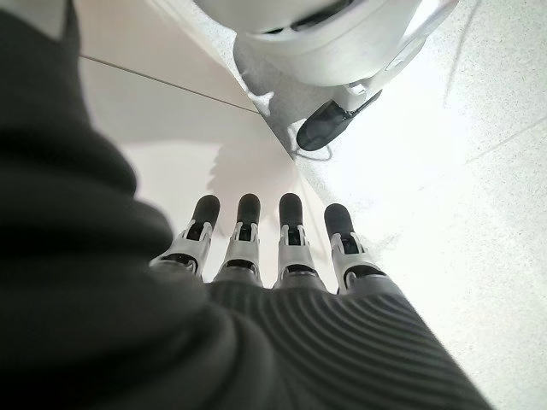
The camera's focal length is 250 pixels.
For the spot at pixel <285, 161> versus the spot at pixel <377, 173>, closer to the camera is the spot at pixel <285, 161>.
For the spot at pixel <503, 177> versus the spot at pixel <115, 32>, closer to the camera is the spot at pixel <115, 32>.
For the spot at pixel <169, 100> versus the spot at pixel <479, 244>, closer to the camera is the spot at pixel <169, 100>.
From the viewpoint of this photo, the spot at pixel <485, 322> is 51 centimeters away.
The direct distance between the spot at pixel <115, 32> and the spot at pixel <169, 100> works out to 6 centimeters.
